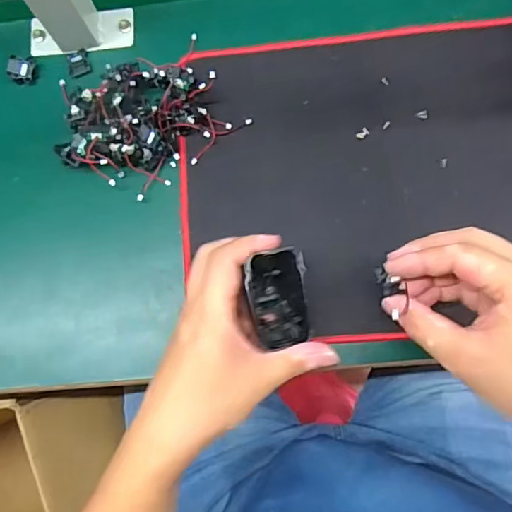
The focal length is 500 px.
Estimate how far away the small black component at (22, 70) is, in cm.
47.4
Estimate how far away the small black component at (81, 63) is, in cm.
47.2
